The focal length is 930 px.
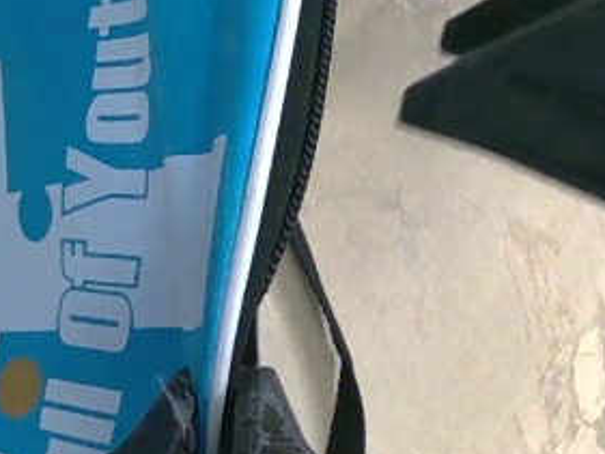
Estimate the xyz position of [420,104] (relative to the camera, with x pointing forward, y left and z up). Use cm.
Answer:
(27.4, -3.5, 3.6)

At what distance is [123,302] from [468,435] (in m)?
0.277

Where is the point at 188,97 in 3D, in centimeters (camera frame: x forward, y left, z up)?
(15.2, 1.9, 2.1)

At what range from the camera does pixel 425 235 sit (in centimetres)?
39.2

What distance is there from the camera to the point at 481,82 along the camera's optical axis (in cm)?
26.5

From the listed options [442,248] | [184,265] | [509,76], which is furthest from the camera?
[442,248]

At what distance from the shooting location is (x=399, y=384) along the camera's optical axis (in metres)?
0.382

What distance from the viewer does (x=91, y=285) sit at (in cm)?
16.5

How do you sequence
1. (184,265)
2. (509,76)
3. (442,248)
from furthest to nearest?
(442,248), (509,76), (184,265)

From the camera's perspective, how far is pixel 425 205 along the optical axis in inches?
15.46

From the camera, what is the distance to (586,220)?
0.447m

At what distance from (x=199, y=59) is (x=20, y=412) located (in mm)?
76

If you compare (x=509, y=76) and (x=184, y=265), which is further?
(x=509, y=76)

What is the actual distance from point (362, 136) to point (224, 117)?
0.237m

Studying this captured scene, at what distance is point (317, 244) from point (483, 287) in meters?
0.089

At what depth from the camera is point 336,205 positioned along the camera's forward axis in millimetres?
368

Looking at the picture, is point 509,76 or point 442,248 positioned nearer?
point 509,76

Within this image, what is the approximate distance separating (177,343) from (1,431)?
2.26 inches

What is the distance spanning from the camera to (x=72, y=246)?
171 millimetres

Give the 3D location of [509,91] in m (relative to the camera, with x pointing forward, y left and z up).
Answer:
(0.264, -0.058, 0.038)

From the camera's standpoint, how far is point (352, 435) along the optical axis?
1.204 feet

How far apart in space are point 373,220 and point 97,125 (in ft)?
0.710
